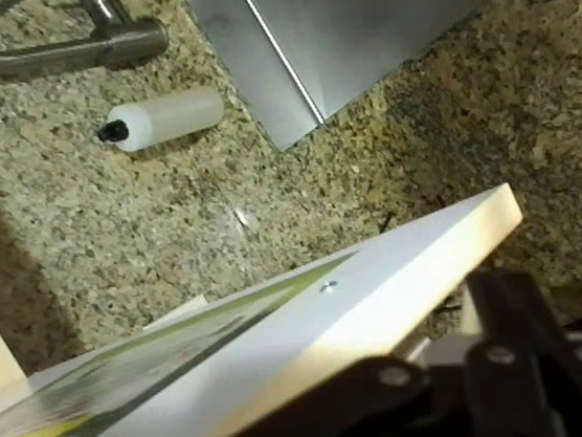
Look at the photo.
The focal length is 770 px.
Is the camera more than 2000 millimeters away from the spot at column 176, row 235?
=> no
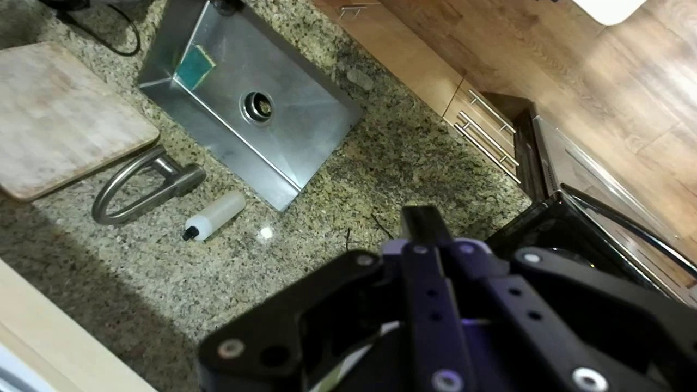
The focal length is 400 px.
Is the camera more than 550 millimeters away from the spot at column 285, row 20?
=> yes
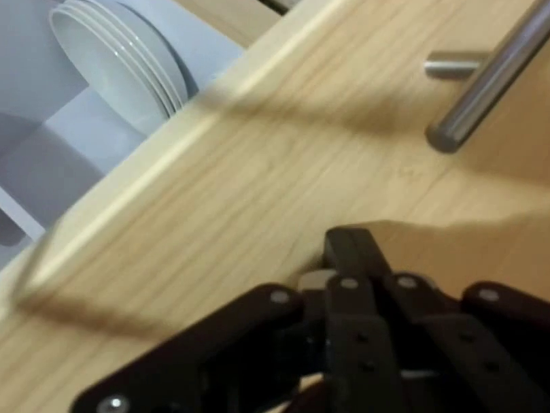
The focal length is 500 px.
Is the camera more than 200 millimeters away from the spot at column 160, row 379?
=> no
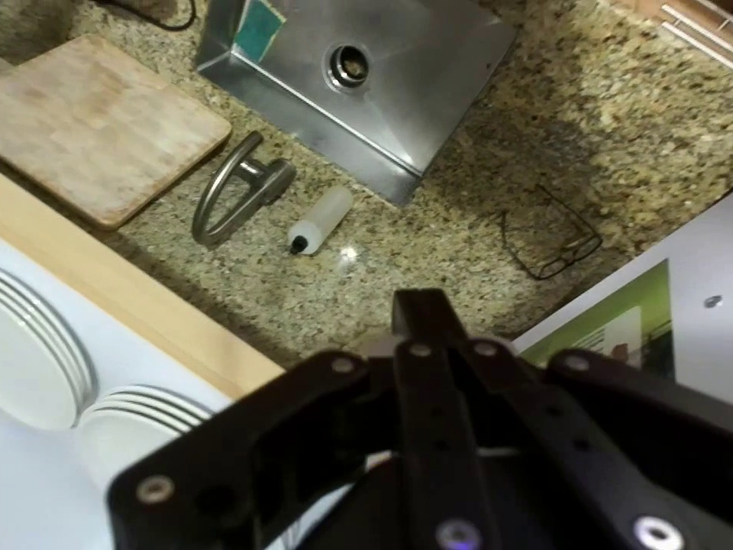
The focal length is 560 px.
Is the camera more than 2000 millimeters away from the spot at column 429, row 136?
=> no
